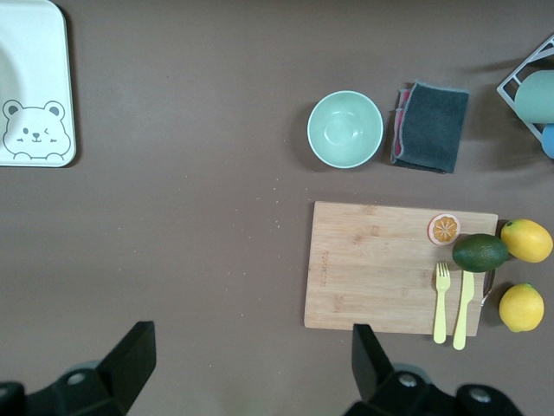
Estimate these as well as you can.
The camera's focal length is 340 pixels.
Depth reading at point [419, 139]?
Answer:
55.3 centimeters
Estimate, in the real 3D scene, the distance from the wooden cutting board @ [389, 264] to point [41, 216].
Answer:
63.5 centimeters
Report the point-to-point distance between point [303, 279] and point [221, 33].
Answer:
44.9 centimeters
